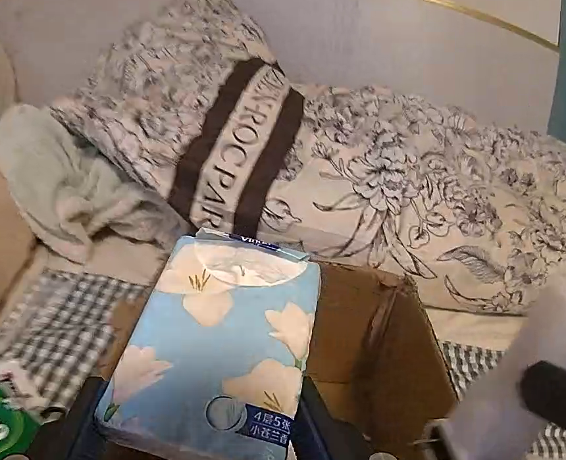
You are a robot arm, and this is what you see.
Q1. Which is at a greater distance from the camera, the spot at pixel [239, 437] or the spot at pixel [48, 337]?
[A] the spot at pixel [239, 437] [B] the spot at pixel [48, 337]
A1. [B] the spot at pixel [48, 337]

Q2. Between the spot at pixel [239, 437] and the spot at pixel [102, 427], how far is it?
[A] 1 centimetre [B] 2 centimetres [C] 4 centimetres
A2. [C] 4 centimetres

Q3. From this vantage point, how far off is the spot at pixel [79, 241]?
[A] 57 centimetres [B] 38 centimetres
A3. [A] 57 centimetres

